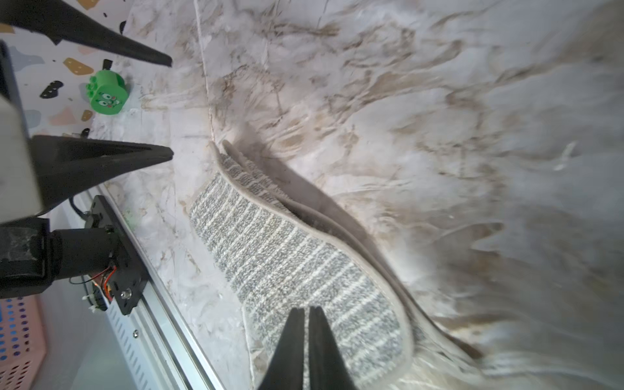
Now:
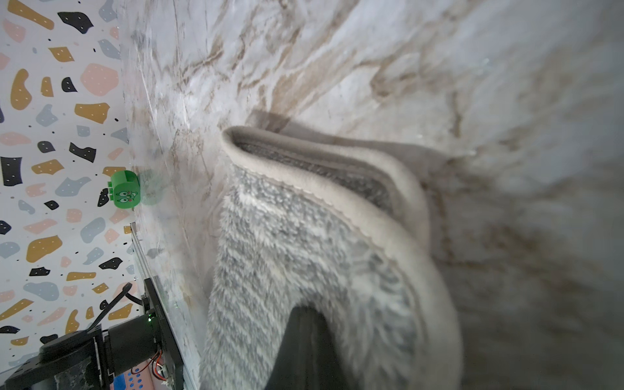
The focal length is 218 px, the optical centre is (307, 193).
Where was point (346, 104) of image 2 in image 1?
[429, 101]
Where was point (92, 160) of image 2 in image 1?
[55, 42]
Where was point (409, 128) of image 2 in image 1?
[459, 120]
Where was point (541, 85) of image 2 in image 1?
[509, 120]
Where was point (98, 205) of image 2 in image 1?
[42, 95]
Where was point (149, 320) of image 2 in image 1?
[108, 233]
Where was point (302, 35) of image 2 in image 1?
[412, 57]
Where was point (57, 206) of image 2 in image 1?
out of view
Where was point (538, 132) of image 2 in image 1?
[504, 134]
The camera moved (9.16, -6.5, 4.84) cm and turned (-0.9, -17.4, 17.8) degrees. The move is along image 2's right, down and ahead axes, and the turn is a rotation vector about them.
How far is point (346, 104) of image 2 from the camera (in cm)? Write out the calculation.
In image 1: (429, 101)
Lens distortion: small, but non-square pixels can throw off triangulation
Depth ≈ 7.5 cm
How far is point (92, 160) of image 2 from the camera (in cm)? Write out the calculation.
In image 1: (55, 42)
Lens distortion: small, but non-square pixels can throw off triangulation
Depth ≈ 47.7 cm
